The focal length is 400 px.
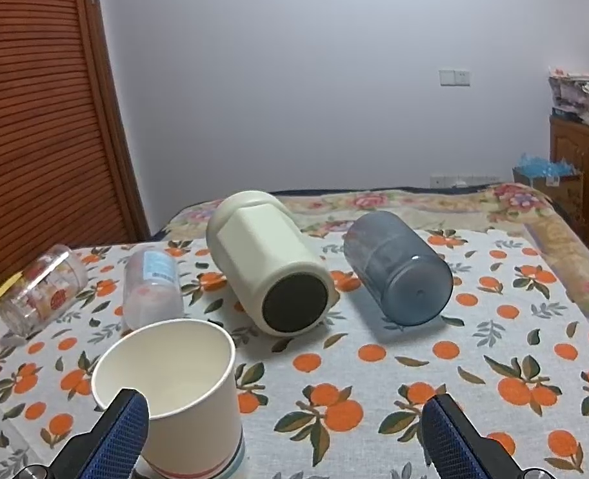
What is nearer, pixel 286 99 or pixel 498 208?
pixel 498 208

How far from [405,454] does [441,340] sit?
0.110 m

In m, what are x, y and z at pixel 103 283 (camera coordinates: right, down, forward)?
(-0.233, 0.048, 0.443)

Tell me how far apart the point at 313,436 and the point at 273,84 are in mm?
2128

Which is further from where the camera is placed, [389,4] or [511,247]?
[389,4]

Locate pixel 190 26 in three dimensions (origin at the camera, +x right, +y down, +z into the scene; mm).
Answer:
(-580, -1242, 2004)

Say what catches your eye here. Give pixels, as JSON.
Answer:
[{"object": "paper cup", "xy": [183, 408]}]

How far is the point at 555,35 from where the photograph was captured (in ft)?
5.504

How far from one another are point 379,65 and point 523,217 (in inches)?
49.06

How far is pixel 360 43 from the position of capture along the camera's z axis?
1.932 meters

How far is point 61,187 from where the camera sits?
41.33 inches

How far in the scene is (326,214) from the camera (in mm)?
1332

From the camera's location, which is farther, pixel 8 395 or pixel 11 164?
pixel 11 164

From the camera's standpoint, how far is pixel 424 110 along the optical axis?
2031 millimetres

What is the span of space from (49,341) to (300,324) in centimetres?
25.8

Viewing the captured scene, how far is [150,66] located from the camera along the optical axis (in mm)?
2130

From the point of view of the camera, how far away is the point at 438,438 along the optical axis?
94 mm

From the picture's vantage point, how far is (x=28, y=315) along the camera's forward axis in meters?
0.338
